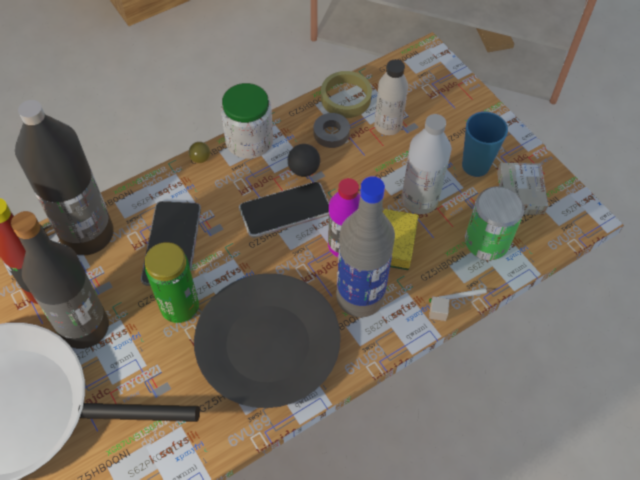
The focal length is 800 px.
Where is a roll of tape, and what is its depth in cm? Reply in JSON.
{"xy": [349, 79], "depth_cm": 148.0}
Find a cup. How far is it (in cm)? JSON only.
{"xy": [478, 151], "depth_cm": 131.0}
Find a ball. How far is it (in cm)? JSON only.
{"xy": [303, 160], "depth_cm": 133.2}
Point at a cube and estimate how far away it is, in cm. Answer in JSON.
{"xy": [439, 308], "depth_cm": 122.0}
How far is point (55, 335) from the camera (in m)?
1.171
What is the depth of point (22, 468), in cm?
111.1
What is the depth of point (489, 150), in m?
1.303
